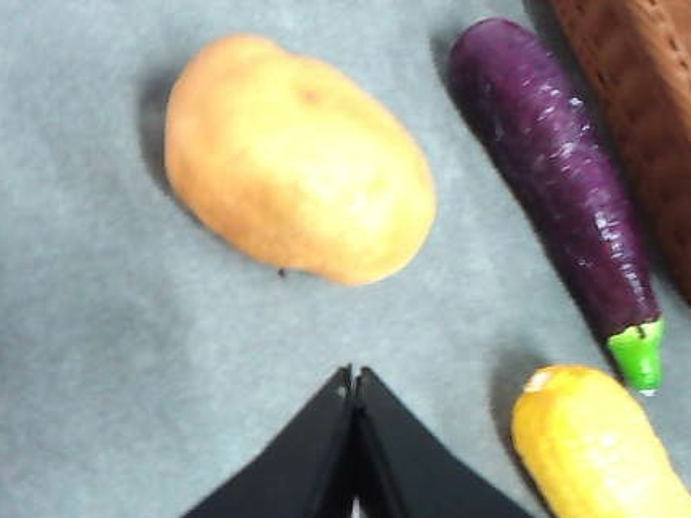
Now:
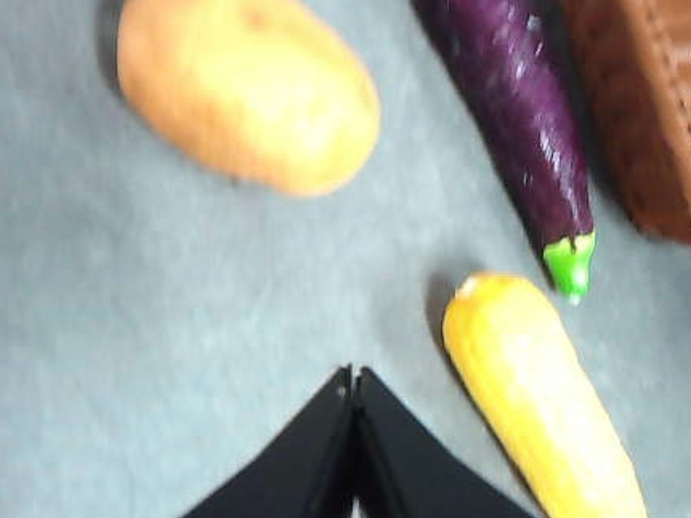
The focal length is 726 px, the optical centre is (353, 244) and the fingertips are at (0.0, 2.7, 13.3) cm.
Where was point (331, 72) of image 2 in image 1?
[388, 148]
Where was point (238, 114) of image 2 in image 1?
[294, 194]
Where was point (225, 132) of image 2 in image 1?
[279, 215]
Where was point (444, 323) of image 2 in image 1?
[513, 422]
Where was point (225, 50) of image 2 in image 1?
[280, 127]
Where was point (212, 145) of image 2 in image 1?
[264, 232]
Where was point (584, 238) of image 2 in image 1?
[652, 322]
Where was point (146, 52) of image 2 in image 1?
[198, 132]
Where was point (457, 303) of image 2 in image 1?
[527, 400]
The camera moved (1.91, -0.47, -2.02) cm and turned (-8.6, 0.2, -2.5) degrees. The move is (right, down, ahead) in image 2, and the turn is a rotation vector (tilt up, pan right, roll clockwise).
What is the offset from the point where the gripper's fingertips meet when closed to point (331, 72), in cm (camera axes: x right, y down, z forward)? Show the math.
Same point in image 1: (388, 148)
Lens distortion: small
Without the rotation = (388, 148) rotated by (8.6, -0.2, 2.5) degrees = (393, 36)
Disparity in x = 393 - 331 = 62 px
Pixels from centre = 393 - 353 = 40 px
Depth = (focal length * move right - pixels from centre * move ahead) / disparity = (726 * 1.91 - 40 * (-2.02)) / 62 = (1386.66 - (-80.8)) / 62 = 1467.46 / 62 = 23.7 cm
Right of the camera = (x - centre x) * depth / focal length = (331 - 353) * 23.7 / 726 = -0.7 cm
Down from the camera = (y - centre y) * depth / focal length = (72 - 244) * 23.7 / 726 = -5.6 cm
Offset = (right, down, depth) - fingertips = (-0.7, -5.6, 23.7) - (0.0, 2.7, 13.3) = (-0.7, -8.3, 10.4) cm
Is that point where the fingertips would close? no
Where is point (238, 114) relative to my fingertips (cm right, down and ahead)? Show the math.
Same point in image 1: (294, 194)
Lens distortion: small
Without the rotation = (294, 194) rotated by (8.6, -0.2, 2.5) degrees = (295, 80)
Disparity in x = 295 - 238 = 57 px
Pixels from centre = 295 - 353 = -58 px
Depth = (focal length * move right - pixels from centre * move ahead) / disparity = (726 * 1.91 - (-58) * (-2.02)) / 57 = (1386.66 - 117.16) / 57 = 1269.5 / 57 = 22.3 cm
Right of the camera = (x - centre x) * depth / focal length = (238 - 353) * 22.3 / 726 = -3.5 cm
Down from the camera = (y - centre y) * depth / focal length = (114 - 244) * 22.3 / 726 = -4.0 cm
Offset = (right, down, depth) - fingertips = (-3.5, -4.0, 22.3) - (0.0, 2.7, 13.3) = (-3.5, -6.7, 9.0) cm
Is that point where the fingertips would close? no
